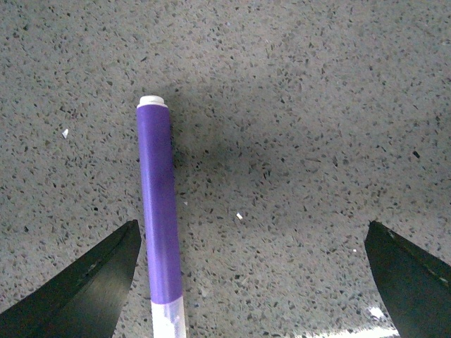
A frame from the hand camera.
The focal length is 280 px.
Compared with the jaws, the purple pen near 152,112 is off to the left.
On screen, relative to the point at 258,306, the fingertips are higher.
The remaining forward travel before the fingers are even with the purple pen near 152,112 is 5.3 centimetres.
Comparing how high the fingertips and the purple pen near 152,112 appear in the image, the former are lower.
